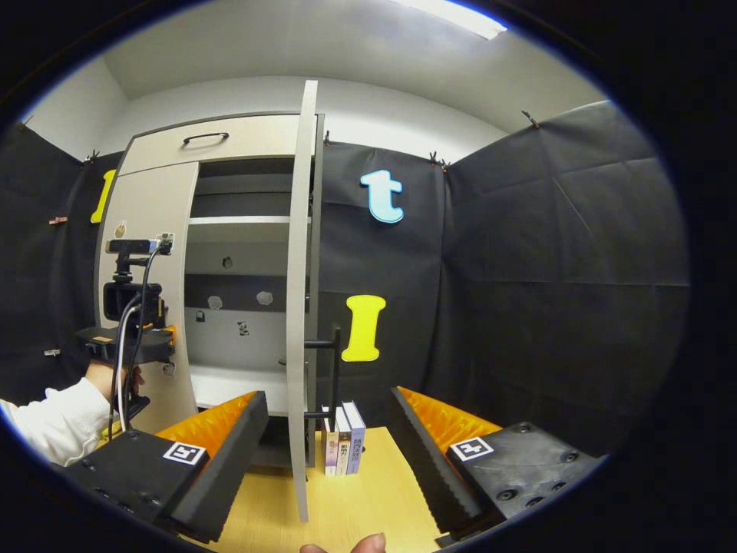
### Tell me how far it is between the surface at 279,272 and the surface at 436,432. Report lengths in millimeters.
Around 613 millimeters

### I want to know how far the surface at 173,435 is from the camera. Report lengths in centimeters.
Around 4.6 centimeters

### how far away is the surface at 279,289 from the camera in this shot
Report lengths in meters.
Around 0.602 meters

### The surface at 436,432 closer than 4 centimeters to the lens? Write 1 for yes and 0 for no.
0

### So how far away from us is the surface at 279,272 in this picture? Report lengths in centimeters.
Around 61.6 centimeters

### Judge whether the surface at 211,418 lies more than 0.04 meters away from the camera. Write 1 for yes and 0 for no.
1

